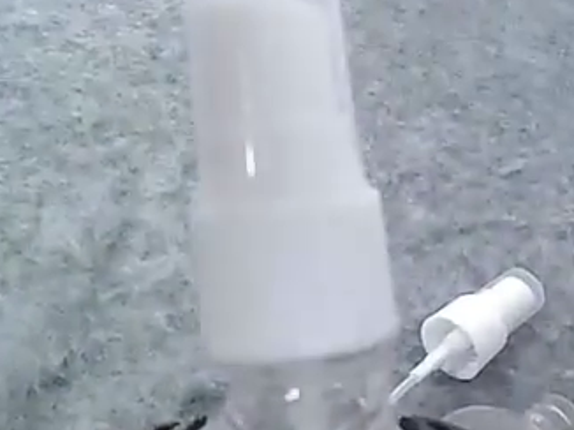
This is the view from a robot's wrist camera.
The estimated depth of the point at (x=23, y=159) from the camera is 11.3 in.
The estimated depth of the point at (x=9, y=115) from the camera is 11.8 in.
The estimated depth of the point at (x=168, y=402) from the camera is 9.2 in.
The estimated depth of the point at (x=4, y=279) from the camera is 10.0 in.
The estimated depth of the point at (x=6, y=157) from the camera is 11.3 in.
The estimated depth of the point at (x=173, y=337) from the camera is 9.8 in.
